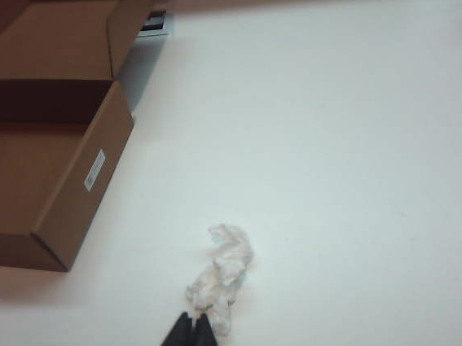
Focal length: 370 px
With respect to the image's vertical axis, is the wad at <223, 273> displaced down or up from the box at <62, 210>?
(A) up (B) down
B

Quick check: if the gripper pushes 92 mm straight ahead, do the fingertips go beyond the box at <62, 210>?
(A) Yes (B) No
B

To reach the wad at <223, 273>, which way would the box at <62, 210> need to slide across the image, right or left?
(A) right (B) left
A

